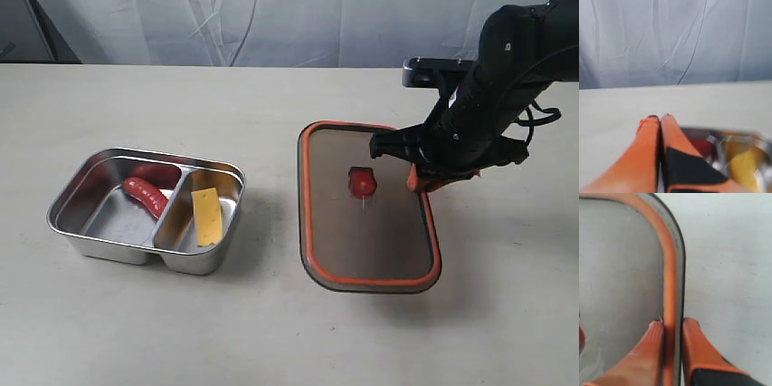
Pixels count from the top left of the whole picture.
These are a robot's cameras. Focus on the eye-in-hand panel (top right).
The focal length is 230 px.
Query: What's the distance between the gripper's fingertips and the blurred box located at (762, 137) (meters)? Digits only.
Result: 0.346
